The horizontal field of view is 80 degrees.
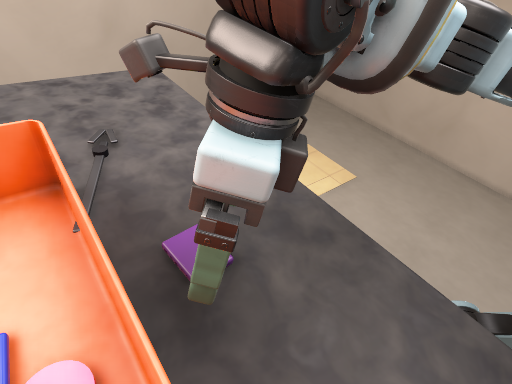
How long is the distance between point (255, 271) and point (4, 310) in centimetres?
21.3

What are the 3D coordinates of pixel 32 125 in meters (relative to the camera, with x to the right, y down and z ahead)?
(-0.228, -0.068, 0.309)

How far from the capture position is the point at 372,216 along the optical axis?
1512 millimetres

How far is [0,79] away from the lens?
1.35m

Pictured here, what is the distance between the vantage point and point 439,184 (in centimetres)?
179.7

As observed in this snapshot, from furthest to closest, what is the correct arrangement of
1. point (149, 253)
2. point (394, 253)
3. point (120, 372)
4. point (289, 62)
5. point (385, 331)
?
1. point (394, 253)
2. point (149, 253)
3. point (385, 331)
4. point (120, 372)
5. point (289, 62)

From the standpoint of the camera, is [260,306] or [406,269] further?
[406,269]

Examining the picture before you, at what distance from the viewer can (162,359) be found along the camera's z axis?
23.5cm

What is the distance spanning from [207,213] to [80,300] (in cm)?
16.6

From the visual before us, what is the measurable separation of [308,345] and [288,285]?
58mm

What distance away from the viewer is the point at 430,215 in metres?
1.57

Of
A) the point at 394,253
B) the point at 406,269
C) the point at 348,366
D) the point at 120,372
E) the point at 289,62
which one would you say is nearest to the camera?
the point at 289,62

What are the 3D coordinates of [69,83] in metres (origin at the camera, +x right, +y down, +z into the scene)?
(-0.360, -0.209, 0.586)

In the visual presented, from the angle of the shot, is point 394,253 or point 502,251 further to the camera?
point 502,251

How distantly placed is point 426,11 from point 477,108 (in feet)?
6.50

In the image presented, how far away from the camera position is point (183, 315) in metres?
0.26

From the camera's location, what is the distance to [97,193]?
0.37m

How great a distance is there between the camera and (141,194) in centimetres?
37.3

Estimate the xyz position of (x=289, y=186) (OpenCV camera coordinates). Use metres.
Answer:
(0.025, -0.004, 0.222)

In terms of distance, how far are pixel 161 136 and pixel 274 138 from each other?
1.104 ft

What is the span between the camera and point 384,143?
210.9 centimetres

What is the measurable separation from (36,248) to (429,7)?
376mm

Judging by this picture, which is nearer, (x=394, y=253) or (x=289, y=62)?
(x=289, y=62)
